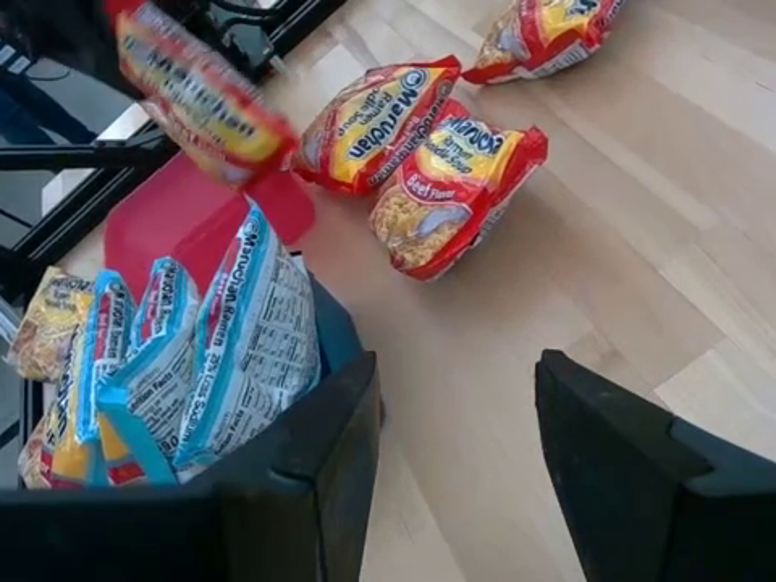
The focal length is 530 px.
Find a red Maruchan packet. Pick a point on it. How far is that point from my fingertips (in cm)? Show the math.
Where the fingertips would meet: pixel (467, 379), depth ≈ 10.9 cm
Red Maruchan packet: pixel (371, 128), depth ≈ 40.0 cm
Forward = object depth - fingertip depth = 40.0 - 10.9 = 29.1 cm
Right of the fingertips ≈ -4.5 cm
Down from the fingertips ≈ -14.2 cm
Distance = √(forward² + right² + down²) = √(29.1² + (-4.5)² + (-14.2)²) = 32.7 cm
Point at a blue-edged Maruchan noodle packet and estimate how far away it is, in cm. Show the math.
Pixel: (144, 390)
Edge pixels: (119, 367), (191, 379)
Apparent span = √((191 - 119)² + (379 - 367)²) = 73 px
Actual span ≈ 3.4 cm
Depth = focal length · actual span / apparent span = 530 · 3.4 / 73 = 24.7 cm
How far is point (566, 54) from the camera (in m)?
0.366
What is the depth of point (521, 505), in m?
0.284
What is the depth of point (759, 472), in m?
0.060
